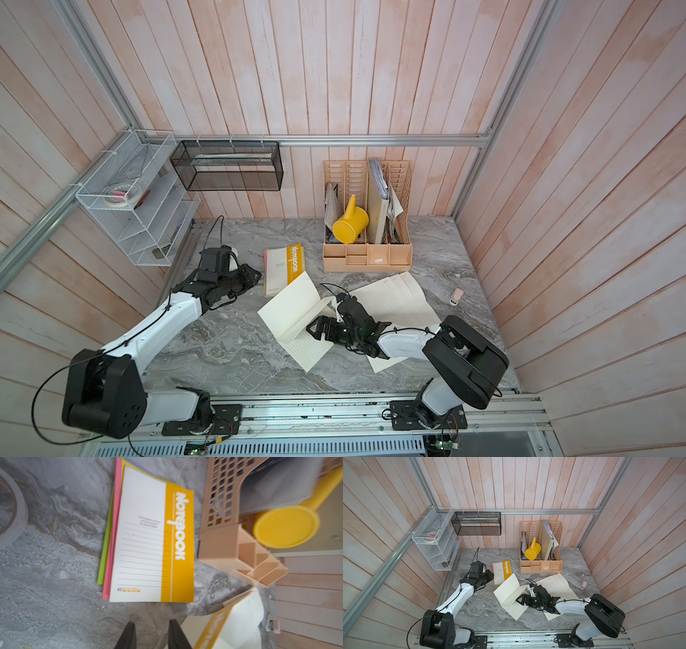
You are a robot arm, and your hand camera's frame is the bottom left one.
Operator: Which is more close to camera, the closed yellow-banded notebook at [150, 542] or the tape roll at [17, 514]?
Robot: the tape roll
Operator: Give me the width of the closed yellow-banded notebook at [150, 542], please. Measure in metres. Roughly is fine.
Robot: approximately 0.15 metres
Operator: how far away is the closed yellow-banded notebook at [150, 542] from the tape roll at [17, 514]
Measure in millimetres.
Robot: approximately 162 millimetres
